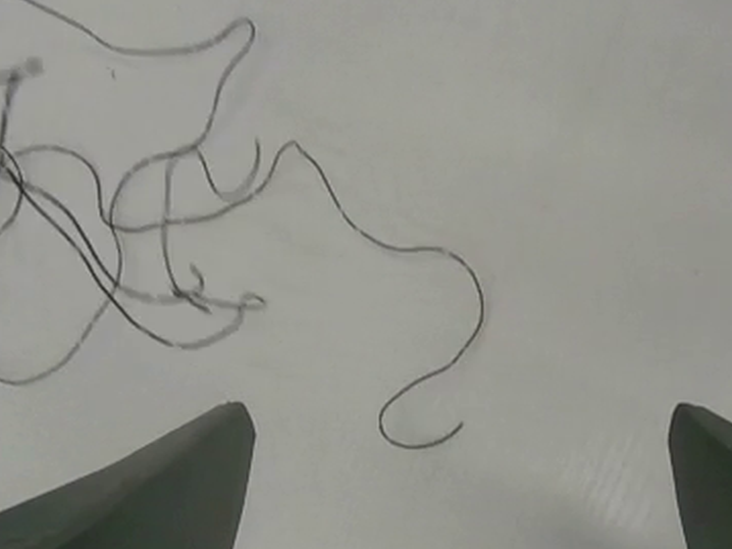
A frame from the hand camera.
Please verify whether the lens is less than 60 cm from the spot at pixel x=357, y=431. Yes.
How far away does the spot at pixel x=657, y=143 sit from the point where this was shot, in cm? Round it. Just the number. 39
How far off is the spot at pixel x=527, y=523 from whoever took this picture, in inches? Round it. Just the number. 14
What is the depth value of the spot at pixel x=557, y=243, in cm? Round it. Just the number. 39
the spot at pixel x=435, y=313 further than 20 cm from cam Yes.
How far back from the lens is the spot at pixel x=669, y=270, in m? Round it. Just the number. 0.37
